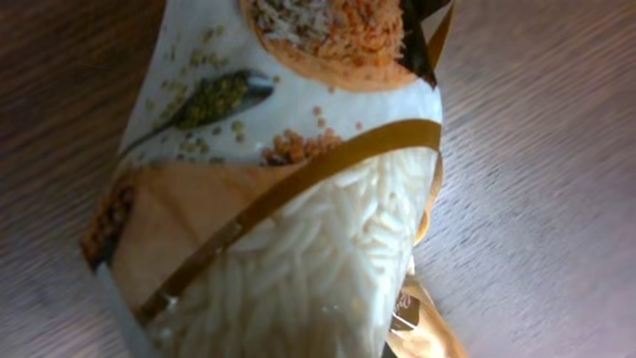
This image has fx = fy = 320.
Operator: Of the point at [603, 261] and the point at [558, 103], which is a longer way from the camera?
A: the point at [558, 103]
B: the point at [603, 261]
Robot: B
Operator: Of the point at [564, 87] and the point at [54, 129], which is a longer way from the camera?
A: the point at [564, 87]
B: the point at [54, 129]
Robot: A
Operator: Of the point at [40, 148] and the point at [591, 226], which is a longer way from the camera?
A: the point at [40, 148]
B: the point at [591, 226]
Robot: B
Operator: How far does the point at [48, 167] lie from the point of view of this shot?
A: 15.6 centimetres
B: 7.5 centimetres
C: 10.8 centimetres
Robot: B
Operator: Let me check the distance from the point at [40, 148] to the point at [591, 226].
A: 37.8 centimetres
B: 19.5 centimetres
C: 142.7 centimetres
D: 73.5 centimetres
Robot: B
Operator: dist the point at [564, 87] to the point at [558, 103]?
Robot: 0.6 centimetres
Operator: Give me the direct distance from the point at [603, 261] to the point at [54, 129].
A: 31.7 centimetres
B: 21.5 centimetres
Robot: B
